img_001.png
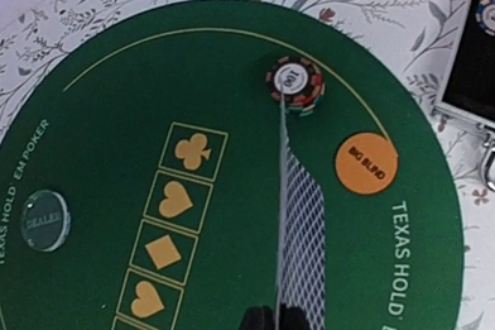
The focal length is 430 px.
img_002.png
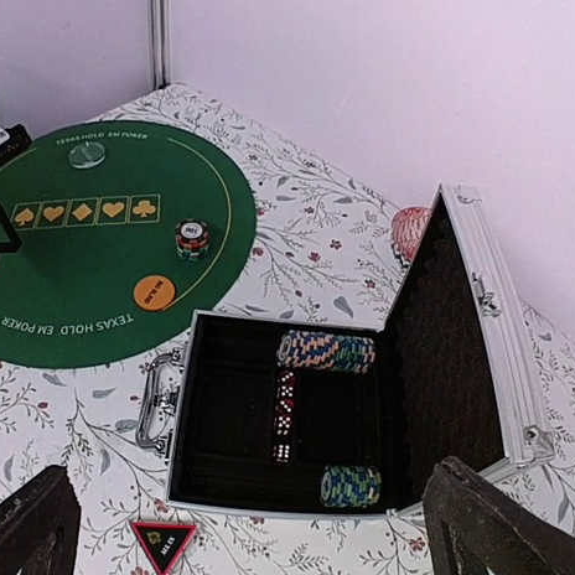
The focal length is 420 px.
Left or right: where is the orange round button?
left

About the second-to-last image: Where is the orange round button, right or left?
right

